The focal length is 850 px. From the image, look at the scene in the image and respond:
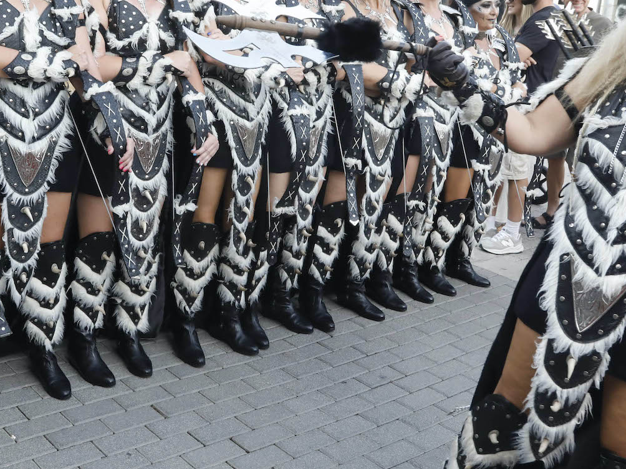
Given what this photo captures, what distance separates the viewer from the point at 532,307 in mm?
2770

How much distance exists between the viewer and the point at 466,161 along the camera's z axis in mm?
5617

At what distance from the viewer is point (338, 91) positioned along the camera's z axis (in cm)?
479

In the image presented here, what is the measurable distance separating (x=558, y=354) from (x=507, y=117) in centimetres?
77

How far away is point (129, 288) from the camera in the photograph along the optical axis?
4.06 metres

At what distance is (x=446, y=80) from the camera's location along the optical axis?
8.88ft

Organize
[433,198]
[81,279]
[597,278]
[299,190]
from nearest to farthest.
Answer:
[597,278]
[81,279]
[299,190]
[433,198]

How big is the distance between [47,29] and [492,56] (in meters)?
3.06

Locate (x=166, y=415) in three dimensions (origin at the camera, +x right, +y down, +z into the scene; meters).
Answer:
(-0.64, 0.79, 3.74)

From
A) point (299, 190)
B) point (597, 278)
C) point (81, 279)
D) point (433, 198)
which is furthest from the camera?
point (433, 198)

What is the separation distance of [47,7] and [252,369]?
2.03m

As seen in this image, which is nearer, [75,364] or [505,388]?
[505,388]

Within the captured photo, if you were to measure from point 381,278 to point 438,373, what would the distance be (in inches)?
40.6

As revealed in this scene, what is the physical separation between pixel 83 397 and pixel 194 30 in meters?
1.78

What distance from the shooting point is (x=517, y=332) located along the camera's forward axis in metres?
2.85

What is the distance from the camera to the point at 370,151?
485cm

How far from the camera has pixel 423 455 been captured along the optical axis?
375 cm

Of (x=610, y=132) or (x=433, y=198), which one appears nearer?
(x=610, y=132)

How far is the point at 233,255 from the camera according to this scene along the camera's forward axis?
175 inches

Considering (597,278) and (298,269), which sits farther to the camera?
(298,269)

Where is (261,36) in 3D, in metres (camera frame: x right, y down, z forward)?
(-0.23, -0.88, 3.74)

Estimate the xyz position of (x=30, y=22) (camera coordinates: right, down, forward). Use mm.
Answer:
(-1157, -873, 3330)

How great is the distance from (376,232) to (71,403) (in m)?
2.22
